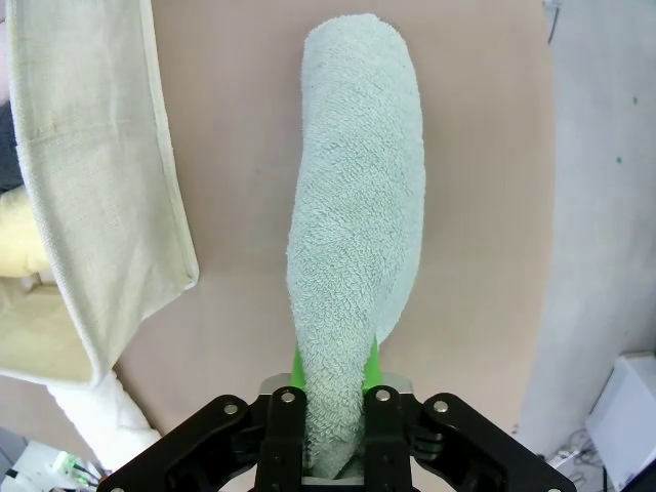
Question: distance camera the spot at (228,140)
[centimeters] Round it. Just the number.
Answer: 26

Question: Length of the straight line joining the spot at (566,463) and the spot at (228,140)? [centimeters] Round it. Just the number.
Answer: 246

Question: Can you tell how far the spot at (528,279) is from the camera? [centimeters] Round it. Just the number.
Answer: 28

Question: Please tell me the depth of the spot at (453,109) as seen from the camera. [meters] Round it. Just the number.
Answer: 0.24

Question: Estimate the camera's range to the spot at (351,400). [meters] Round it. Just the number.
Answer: 0.11

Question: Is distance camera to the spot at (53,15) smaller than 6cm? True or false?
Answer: False.

